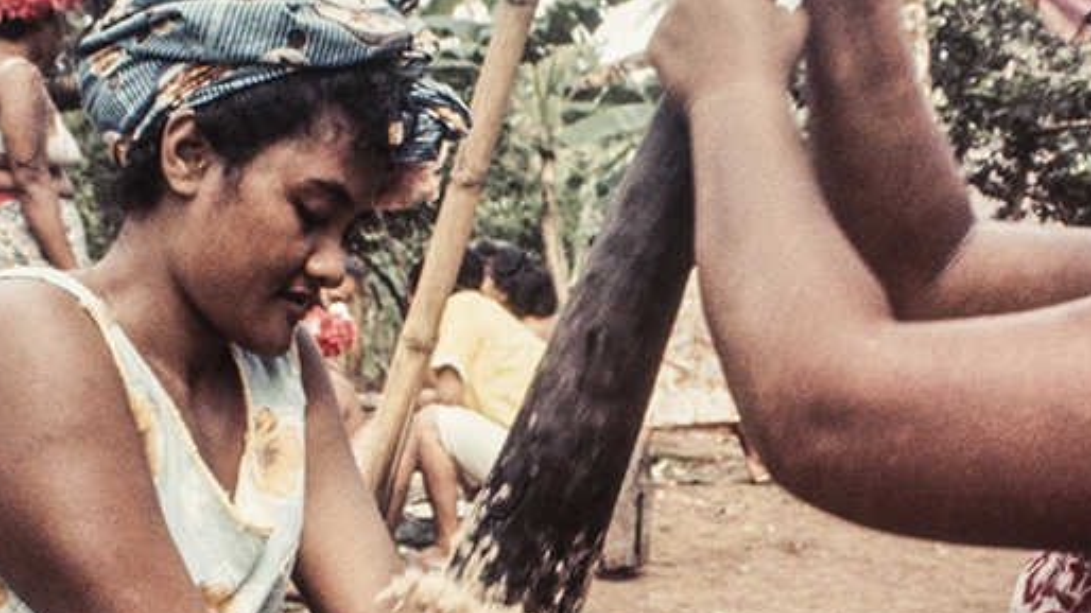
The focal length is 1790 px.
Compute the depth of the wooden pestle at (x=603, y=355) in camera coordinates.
1.25 m
